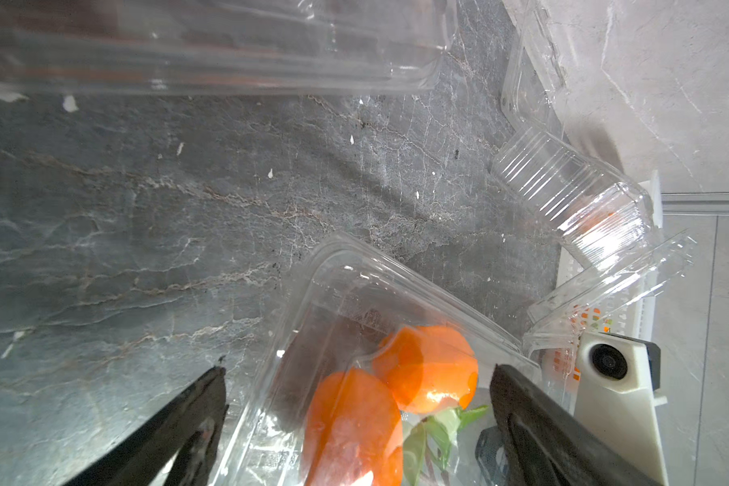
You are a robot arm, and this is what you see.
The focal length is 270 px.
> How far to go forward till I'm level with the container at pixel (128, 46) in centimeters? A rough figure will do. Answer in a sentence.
The container at pixel (128, 46) lies ahead of the gripper tips, along the gripper axis, by 6 cm.
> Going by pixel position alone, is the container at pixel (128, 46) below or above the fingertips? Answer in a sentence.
The container at pixel (128, 46) appears above the fingertips in the shot.
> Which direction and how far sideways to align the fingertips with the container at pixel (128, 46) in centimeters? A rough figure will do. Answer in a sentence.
To line the gripper up with the container at pixel (128, 46), it needs to move 9 cm to the left.
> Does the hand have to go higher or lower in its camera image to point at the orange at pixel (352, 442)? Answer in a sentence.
Aiming the end effector at the orange at pixel (352, 442) requires, in the camera image, a move down.
